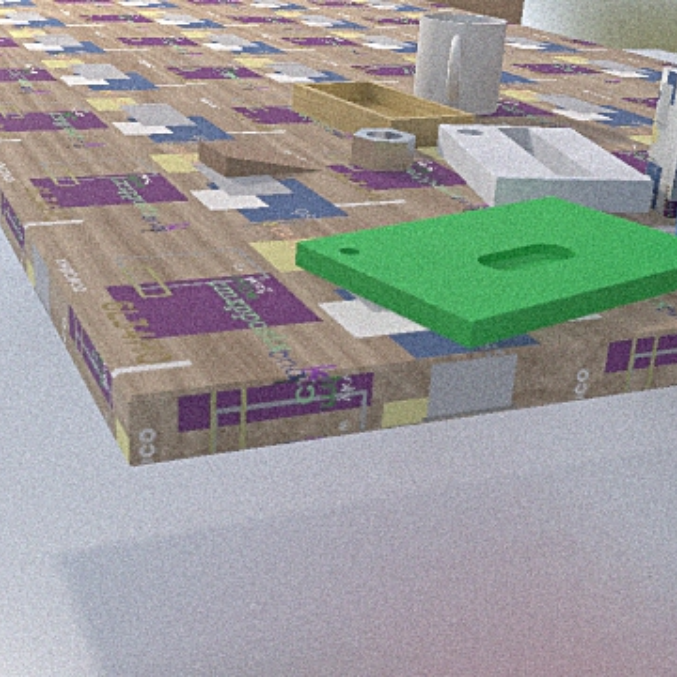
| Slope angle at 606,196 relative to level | 90° |
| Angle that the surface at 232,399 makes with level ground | 89° |
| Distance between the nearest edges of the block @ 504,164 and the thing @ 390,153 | 2.6 cm |
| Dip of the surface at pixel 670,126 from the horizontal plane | 90° |
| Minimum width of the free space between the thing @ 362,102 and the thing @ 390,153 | 2.4 cm |
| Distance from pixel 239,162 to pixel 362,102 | 26.5 cm |
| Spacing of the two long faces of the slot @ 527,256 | 2.5 cm |
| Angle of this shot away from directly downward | 68° |
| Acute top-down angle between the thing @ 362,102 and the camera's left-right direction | 59° |
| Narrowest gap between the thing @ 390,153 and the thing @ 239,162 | 2.7 cm |
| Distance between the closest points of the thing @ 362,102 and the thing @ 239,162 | 7.5 cm |
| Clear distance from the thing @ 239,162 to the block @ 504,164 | 9.2 cm |
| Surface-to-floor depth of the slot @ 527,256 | 0.5 cm |
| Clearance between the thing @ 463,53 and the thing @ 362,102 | 3.1 cm |
